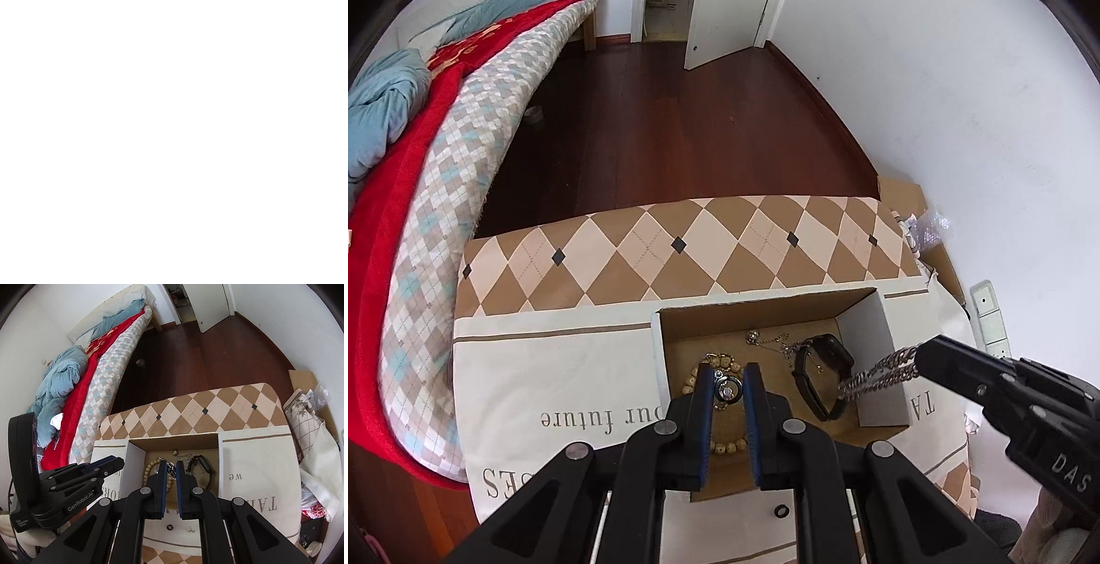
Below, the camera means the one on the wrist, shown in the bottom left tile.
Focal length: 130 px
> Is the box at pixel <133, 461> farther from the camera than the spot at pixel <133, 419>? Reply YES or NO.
NO
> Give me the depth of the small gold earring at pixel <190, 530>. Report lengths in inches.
8.1 in
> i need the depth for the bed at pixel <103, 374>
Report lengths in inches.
22.9 in
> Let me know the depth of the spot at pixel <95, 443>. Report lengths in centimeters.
40.3 cm
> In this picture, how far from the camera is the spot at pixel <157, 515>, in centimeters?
6.5 cm
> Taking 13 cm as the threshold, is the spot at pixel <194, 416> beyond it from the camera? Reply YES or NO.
YES
